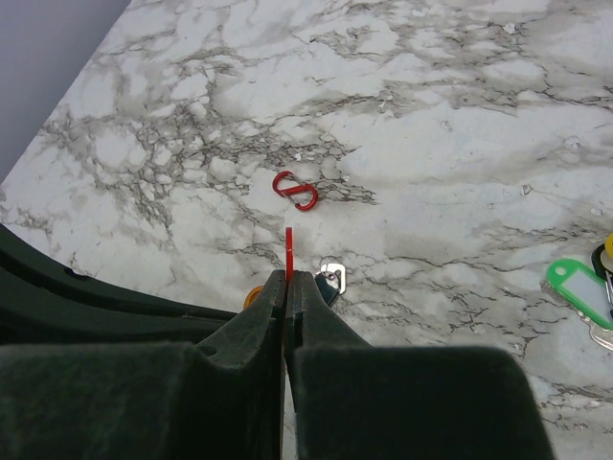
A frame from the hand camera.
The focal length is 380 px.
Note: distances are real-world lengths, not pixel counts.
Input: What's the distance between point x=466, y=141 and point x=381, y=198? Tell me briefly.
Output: My estimate is 0.077 m.
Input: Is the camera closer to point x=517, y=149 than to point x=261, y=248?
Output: Yes.
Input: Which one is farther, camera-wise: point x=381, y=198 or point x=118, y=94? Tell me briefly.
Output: Point x=118, y=94 is further.
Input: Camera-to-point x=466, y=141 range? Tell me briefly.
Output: Roughly 0.284 m.
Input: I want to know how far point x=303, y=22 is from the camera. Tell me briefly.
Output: 0.417 m or so.
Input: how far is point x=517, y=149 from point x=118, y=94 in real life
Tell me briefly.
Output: Looks like 0.496 m.
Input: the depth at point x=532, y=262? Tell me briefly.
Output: 0.234 m.
